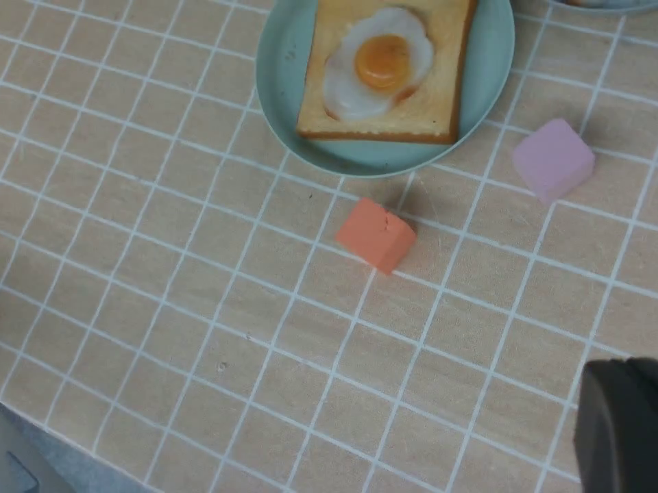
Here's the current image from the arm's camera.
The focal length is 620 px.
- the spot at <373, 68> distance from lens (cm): 43
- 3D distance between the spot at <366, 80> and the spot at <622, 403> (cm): 37
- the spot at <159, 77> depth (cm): 52
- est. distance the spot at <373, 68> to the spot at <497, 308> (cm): 18
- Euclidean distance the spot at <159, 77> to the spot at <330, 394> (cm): 29
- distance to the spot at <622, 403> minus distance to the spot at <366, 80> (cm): -34
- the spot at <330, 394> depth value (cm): 41
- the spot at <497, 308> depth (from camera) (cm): 39
